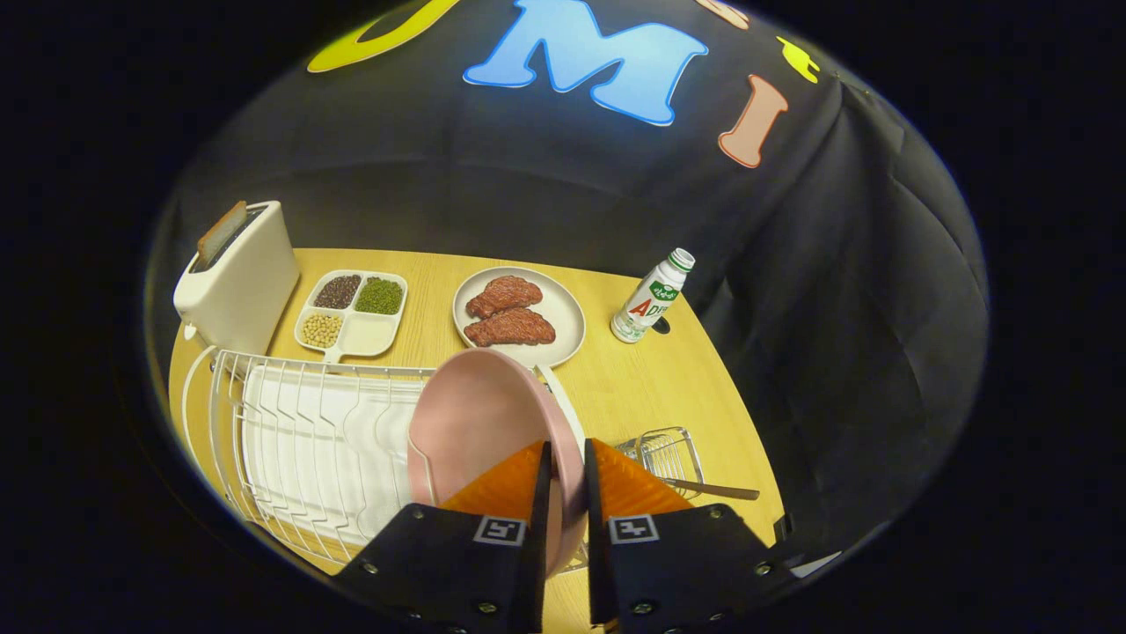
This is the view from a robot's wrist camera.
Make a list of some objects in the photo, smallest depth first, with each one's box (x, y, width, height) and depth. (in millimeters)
- white divided tray: [294, 269, 114, 94]; 305 mm
- white bottle: [611, 248, 84, 95]; 399 mm
- brown steak: [464, 307, 92, 40]; 402 mm
- brown steak: [466, 276, 77, 43]; 434 mm
- white plate: [452, 266, 133, 102]; 473 mm

